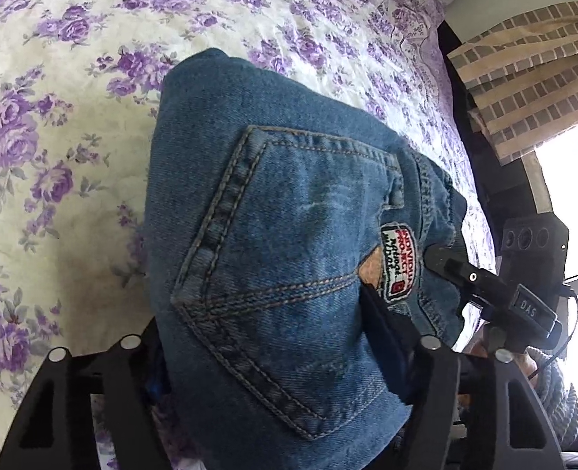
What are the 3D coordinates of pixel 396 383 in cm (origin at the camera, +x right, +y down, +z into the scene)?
(3.4, 4.7, 7.2)

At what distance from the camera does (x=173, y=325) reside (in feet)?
0.236

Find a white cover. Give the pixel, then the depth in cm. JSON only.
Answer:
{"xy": [62, 238], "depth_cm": 8.5}

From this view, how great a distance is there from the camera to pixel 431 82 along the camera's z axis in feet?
1.874

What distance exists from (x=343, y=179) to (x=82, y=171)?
11.5cm

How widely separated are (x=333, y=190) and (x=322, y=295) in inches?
1.43

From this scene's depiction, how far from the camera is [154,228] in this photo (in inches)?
3.03

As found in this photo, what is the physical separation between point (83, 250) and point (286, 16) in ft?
0.989

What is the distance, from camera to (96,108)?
10.2cm

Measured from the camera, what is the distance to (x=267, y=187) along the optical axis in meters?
0.080

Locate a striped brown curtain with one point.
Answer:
(549, 76)

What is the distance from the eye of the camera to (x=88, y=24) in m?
0.098

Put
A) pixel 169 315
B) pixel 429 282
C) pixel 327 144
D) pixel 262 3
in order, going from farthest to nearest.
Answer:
pixel 262 3 → pixel 429 282 → pixel 327 144 → pixel 169 315

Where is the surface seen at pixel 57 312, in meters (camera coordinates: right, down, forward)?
(-0.094, 0.033, 0.077)

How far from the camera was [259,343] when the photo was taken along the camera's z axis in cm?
7.6

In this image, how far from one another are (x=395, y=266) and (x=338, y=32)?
13.63 inches

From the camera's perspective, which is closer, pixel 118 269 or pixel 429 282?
pixel 118 269

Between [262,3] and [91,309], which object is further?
[262,3]

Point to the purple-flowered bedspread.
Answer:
(41,128)

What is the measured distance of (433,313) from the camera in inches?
5.95
